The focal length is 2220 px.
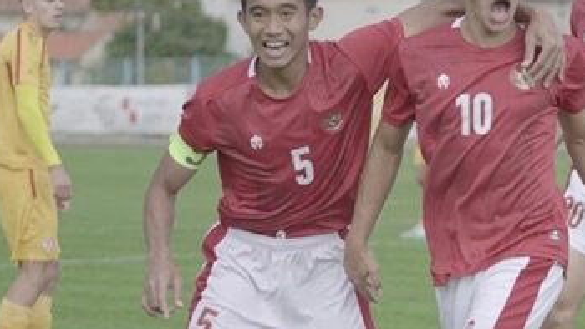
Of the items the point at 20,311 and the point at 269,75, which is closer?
the point at 269,75

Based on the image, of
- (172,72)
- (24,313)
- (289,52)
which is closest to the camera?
(289,52)

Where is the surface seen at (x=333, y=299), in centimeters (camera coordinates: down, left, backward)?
(51, -16, -844)

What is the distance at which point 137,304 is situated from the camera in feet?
59.8

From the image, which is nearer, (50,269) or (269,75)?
(269,75)

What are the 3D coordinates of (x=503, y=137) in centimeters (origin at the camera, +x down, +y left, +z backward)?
(-10, -80, -833)

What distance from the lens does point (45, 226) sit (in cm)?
1347

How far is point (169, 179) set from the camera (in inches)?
337

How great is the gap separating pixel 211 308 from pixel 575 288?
9.85ft

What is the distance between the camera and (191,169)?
8568 millimetres

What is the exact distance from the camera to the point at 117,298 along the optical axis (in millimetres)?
18652

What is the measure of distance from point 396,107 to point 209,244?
3.01ft

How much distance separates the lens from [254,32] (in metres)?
8.29

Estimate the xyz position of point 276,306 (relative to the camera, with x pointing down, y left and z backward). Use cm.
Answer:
(54, 6, -844)

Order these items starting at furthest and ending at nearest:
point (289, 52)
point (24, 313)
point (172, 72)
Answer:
point (172, 72) > point (24, 313) > point (289, 52)

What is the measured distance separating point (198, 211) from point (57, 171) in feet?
57.8

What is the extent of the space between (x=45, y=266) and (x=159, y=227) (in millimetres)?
5103

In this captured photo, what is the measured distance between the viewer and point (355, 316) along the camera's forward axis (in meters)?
8.49

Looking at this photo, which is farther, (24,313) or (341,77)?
(24,313)

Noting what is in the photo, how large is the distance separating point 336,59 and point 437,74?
396mm

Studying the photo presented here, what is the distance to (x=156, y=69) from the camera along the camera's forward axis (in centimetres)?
7051

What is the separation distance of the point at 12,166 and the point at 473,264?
18.7 ft

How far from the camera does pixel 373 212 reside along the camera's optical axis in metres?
8.30
